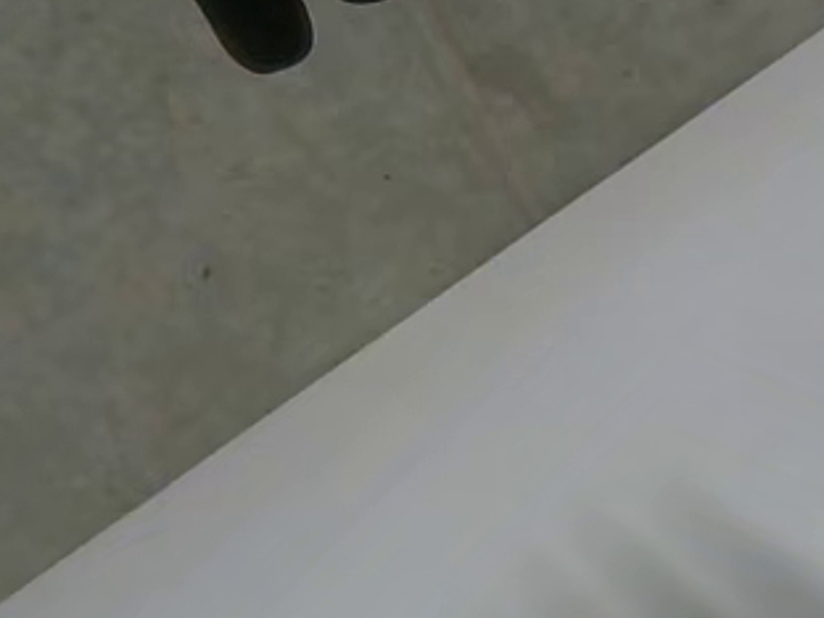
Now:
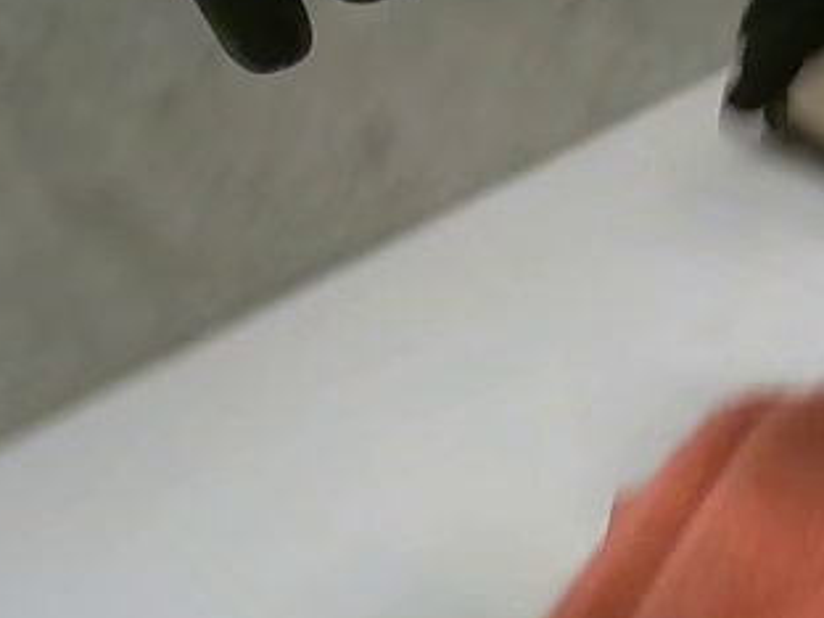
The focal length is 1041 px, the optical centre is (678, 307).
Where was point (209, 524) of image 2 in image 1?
[652, 291]
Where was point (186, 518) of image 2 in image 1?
[629, 293]
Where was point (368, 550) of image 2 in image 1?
[805, 275]
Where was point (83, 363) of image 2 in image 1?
[506, 212]
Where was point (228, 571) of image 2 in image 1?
[680, 315]
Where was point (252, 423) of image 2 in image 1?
[665, 223]
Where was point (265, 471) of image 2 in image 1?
[689, 248]
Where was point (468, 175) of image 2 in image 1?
[811, 8]
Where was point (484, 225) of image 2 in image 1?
out of view
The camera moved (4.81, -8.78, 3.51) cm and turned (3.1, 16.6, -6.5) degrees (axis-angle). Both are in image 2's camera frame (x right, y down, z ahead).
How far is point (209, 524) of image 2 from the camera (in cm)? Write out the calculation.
Match in image 1: (652, 291)
Lens distortion: small
Without the rotation = (652, 291) rotated by (-3.1, -16.6, 6.5) degrees = (338, 327)
Disparity in y = 327 - 524 = -197 px
Pixels from centre = 327 - 307 = 20 px
Depth = (focal length × move down - pixels from centre × move ahead) / disparity = (1041 × (-8.78) - 20 × 3.51) / (-197) = (-9139.98 - 70.2) / (-197) = -9210.18 / (-197) = 46.8 cm
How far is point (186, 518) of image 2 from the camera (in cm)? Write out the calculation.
Match in image 1: (629, 293)
Lens distortion: small
Without the rotation = (629, 293) rotated by (-3.1, -16.6, 6.5) degrees = (313, 327)
Disparity in y = 327 - 518 = -191 px
Pixels from centre = 327 - 307 = 20 px
Depth = (focal length × move down - pixels from centre × move ahead) / disparity = (1041 × (-8.78) - 20 × 3.51) / (-191) = (-9139.98 - 70.2) / (-191) = -9210.18 / (-191) = 48.2 cm
